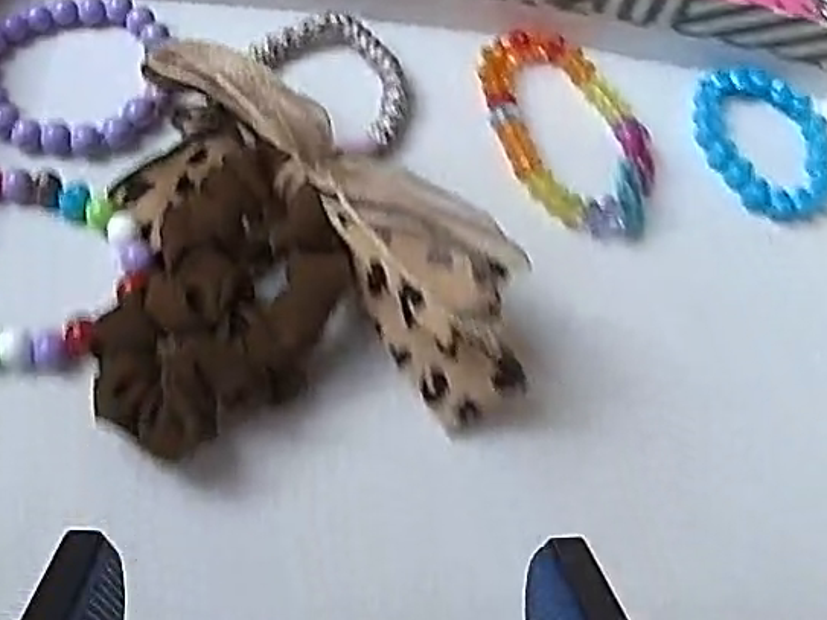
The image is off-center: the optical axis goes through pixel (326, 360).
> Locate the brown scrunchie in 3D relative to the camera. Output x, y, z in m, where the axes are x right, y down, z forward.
[-0.029, 0.002, 0.214]
